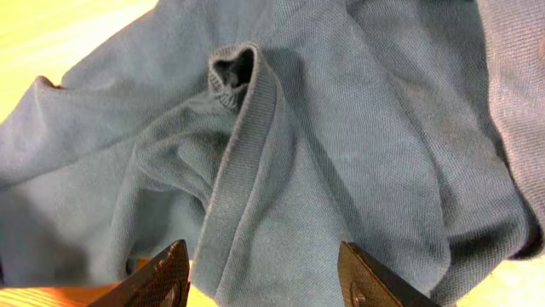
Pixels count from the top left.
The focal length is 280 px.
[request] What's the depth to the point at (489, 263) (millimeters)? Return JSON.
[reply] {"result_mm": 143}
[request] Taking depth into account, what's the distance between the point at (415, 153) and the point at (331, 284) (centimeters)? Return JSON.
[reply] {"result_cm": 8.5}
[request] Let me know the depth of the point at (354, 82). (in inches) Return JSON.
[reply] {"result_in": 6.2}
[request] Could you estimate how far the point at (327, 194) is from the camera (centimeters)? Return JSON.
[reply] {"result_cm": 15.7}
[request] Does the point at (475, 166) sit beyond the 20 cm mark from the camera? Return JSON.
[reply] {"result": false}
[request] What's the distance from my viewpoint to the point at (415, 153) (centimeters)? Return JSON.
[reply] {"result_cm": 14.6}
